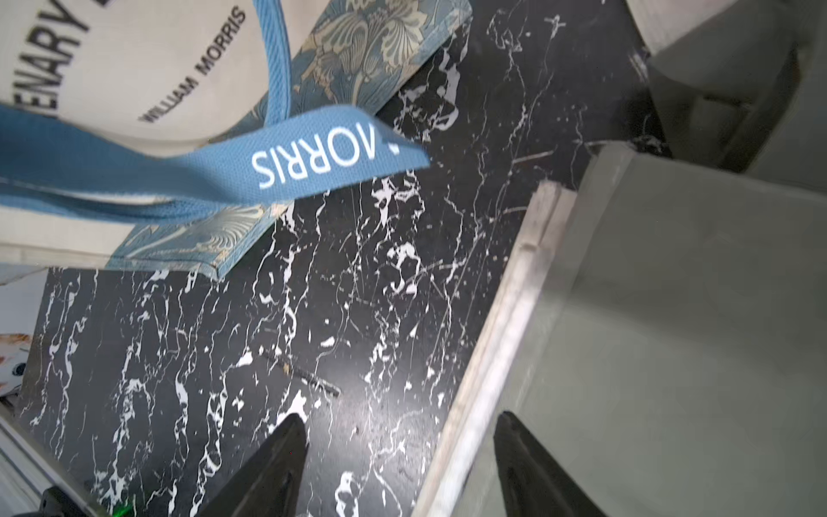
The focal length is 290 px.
Determine the left-right offset of the flat grey bag at <671, 313> from the fingertips. A rough figure will do.
Estimate: 0.13 meters right.

How much more must the gripper move forward for its fingers to be level with the flat grey bag at <671, 313>? A rough figure will do.
Approx. 0.05 meters.

